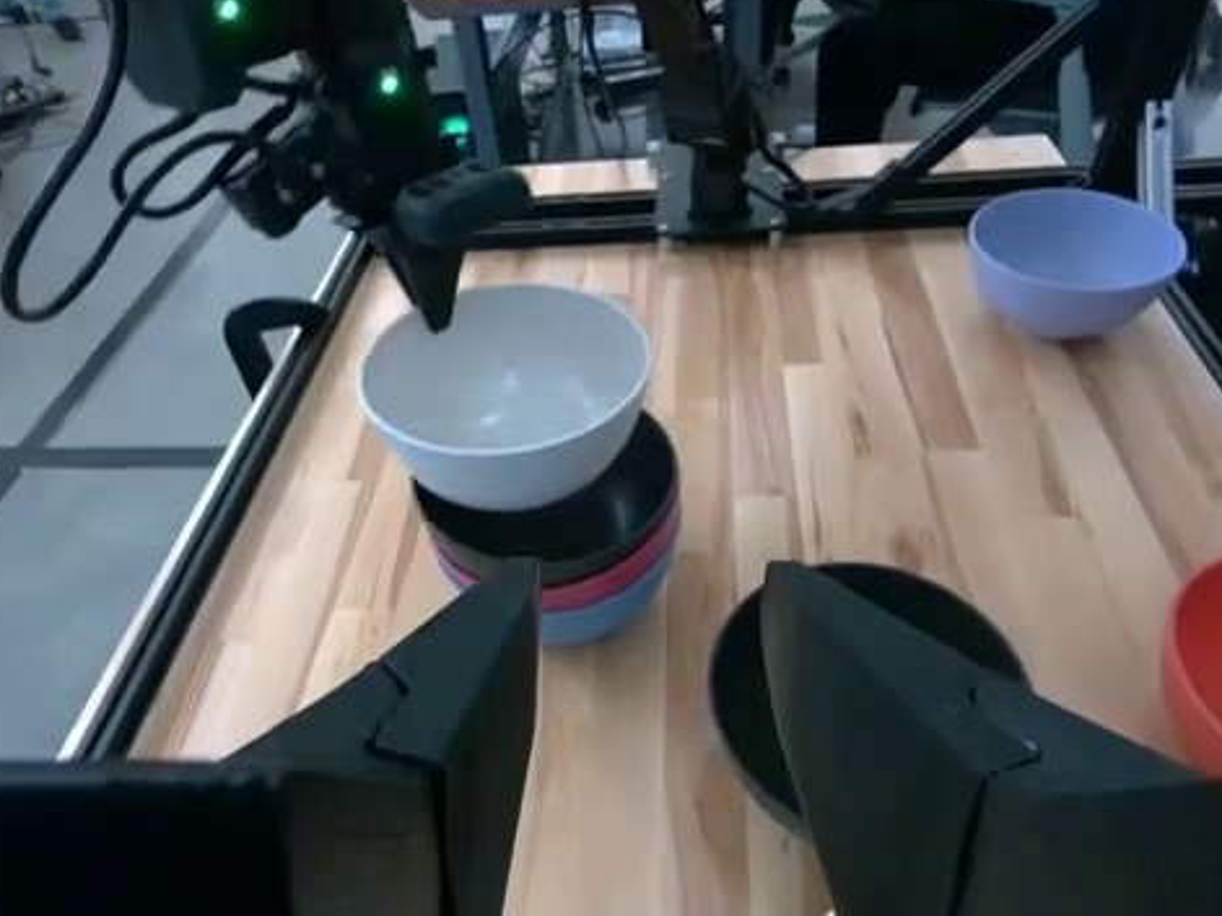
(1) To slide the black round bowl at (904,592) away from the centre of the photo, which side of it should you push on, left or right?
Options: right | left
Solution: left
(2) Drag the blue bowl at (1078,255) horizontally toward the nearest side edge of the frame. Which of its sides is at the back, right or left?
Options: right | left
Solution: left
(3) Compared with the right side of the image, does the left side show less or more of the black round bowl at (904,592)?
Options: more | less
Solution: less
